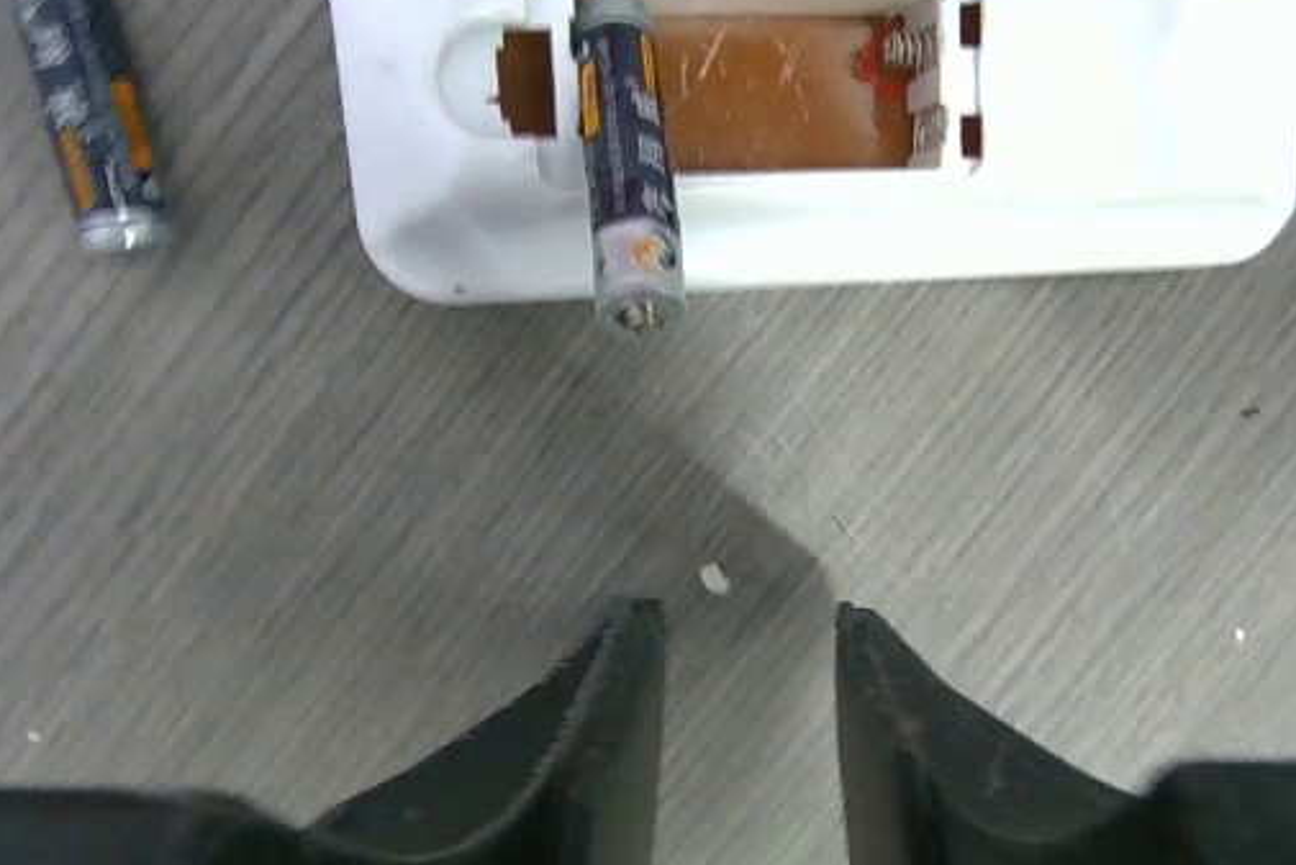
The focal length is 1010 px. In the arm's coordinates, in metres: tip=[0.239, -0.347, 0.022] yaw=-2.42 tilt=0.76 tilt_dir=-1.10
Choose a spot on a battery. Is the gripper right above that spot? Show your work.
Battery: at (80, 60)
Going straight down, the gripper lands at: (737, 612)
Offset right in the image: about -0.081 m
Offset up in the image: about 0.074 m
Image right, in the arm's axes = (cos(yaw), sin(yaw)) = (cos(-2.42), sin(-2.42)) = (-0.751, -0.661)
Image up, in the arm's axes = (-sin(yaw), cos(yaw)) = (0.661, -0.751)
Move = offset right * image right + offset up * image up = -0.081 * (-0.751, -0.661) + 0.074 * (0.661, -0.751) = (0.110, -0.002) m
Target = tip + move = (0.239, -0.347) + (0.110, -0.002) = (0.349, -0.349) m
Length of the move = sqrt(0.110^2 + (-0.002)^2) = 0.110 m
Lined up (within 0.02 m)? 0.110 >= 0.02, so no
